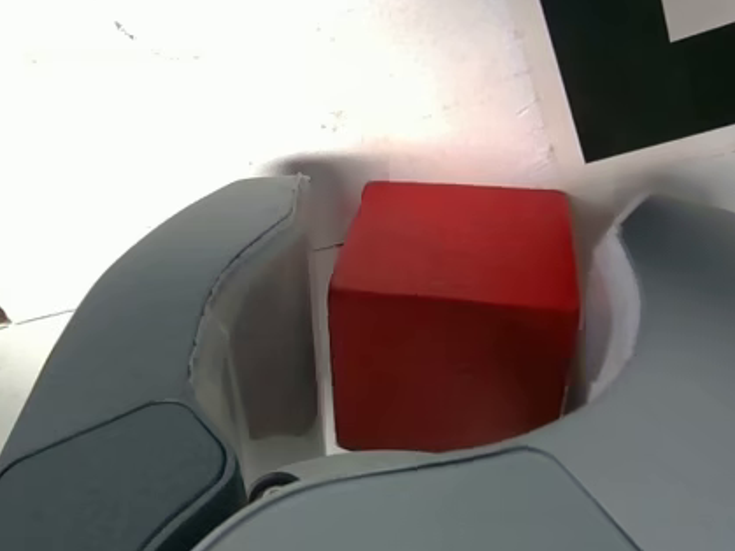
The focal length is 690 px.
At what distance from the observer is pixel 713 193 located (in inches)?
5.31

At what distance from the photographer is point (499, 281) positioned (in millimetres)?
115

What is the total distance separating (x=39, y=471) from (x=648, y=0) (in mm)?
115

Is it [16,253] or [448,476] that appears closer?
[448,476]

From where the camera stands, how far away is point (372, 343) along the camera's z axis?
0.389 ft

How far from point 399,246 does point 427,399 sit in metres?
0.03

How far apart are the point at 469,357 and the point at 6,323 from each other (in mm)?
144

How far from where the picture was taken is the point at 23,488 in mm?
67

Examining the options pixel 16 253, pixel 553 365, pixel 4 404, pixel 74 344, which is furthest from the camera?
pixel 4 404

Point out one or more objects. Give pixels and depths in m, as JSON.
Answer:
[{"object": "black tape square", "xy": [623, 60], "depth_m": 0.123}, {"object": "solid red cube", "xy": [456, 316], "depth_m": 0.113}, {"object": "broad white tabletop", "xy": [146, 35], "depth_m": 0.134}]

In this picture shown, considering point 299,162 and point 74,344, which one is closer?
point 74,344

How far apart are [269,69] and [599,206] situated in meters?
0.07

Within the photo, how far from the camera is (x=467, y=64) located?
5.02 inches

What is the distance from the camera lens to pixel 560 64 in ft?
0.41

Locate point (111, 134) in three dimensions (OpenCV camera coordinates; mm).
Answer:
(-58, -32, 149)

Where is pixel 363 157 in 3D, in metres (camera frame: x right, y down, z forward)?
(-0.001, -0.025, 0.142)

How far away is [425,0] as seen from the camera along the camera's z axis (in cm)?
12.2

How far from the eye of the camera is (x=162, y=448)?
0.231 feet
